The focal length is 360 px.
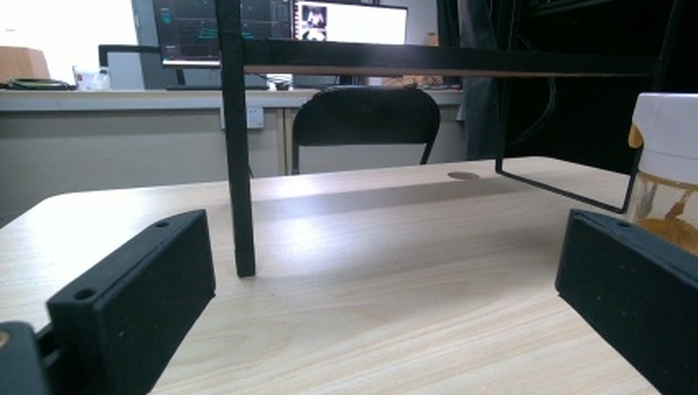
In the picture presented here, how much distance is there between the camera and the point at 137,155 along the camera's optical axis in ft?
4.509

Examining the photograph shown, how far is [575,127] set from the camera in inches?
54.75

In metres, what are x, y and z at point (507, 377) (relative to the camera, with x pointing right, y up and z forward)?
(0.086, -0.097, 0.192)

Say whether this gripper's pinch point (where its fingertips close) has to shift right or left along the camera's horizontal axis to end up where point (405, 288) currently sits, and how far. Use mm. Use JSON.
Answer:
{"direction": "right", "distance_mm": 35}

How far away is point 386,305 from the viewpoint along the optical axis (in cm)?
25.5

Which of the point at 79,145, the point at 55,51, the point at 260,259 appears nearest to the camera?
the point at 260,259

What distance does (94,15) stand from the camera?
287.2 cm

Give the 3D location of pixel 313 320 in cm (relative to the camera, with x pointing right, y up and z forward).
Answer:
(-2.3, -8.1, 23.9)

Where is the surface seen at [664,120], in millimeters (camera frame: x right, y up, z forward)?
(203, 50, 229)

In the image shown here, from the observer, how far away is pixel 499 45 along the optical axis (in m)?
1.476

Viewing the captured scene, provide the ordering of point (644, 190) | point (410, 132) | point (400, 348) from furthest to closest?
point (410, 132) → point (644, 190) → point (400, 348)

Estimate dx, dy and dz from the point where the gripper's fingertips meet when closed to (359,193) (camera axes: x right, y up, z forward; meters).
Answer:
(0.006, 0.015, 0.397)

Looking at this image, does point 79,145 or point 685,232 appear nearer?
point 685,232

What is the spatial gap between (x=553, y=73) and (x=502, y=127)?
0.860 feet

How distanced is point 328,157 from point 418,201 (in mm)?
1164

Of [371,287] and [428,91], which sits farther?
[428,91]

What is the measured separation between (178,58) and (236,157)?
5.502 ft

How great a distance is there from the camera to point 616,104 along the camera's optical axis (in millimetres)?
1224

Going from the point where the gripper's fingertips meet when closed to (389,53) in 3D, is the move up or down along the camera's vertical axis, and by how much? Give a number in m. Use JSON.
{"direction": "up", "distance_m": 0.124}

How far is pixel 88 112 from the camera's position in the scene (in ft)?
4.206

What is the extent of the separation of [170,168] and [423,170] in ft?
3.780

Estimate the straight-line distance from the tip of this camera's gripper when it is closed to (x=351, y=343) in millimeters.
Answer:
132

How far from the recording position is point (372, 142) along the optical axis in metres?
1.110

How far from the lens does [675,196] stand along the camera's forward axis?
0.748 feet

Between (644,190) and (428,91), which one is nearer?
(644,190)

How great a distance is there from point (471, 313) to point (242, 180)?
191mm
